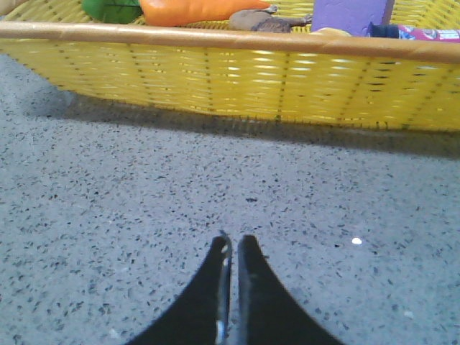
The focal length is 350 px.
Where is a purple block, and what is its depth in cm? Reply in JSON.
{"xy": [350, 16], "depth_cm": 31.0}
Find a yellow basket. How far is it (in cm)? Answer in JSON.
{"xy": [299, 77], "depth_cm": 20.3}
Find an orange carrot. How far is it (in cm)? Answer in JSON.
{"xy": [160, 12], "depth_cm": 37.4}
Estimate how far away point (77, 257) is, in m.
0.163
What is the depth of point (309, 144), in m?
0.236
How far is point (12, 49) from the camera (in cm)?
22.0
